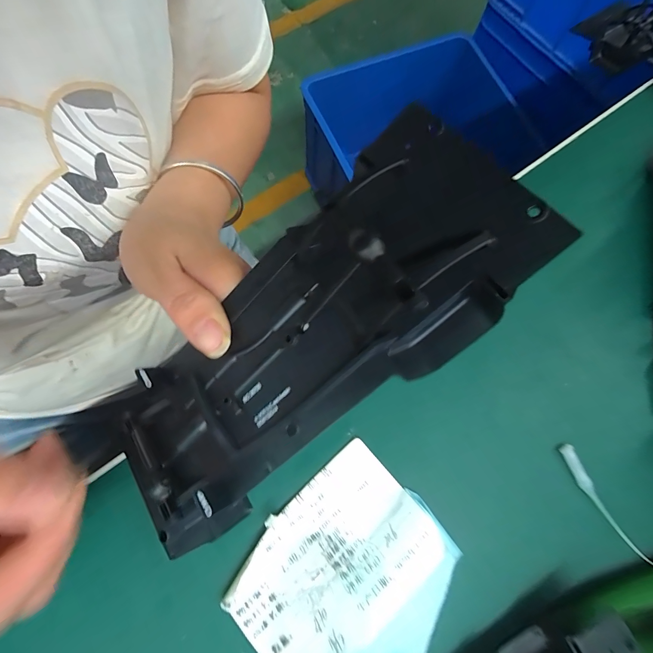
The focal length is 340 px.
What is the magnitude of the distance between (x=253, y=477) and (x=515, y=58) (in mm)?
1114

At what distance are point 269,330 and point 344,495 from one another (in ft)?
0.337

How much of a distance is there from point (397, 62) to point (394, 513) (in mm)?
1233

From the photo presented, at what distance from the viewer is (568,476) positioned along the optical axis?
0.606 feet

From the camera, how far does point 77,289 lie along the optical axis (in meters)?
0.210

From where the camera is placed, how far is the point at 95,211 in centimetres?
18.3

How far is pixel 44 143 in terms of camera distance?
0.157 m

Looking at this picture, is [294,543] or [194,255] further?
[294,543]

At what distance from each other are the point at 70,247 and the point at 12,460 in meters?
0.121

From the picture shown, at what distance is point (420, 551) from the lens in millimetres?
162

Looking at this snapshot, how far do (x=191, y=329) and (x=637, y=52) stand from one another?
39.9 centimetres

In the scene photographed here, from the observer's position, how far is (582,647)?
14.4 centimetres

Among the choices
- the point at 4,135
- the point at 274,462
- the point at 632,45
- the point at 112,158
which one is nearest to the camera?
the point at 274,462

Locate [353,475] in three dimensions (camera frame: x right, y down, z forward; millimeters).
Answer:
(14, 78, 177)

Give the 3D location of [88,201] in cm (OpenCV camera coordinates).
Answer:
(-12.6, -6.6, 17.8)

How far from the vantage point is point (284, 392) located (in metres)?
0.124

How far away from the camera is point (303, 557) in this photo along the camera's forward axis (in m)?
0.165

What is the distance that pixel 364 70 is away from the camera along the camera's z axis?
41.31 inches

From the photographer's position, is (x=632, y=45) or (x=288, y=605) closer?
(x=288, y=605)

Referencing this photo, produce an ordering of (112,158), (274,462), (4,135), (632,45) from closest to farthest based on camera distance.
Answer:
(274,462)
(4,135)
(112,158)
(632,45)

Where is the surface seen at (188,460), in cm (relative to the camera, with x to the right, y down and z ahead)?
(-5.8, 5.7, 14.2)

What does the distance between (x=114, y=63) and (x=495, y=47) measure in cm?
104.4
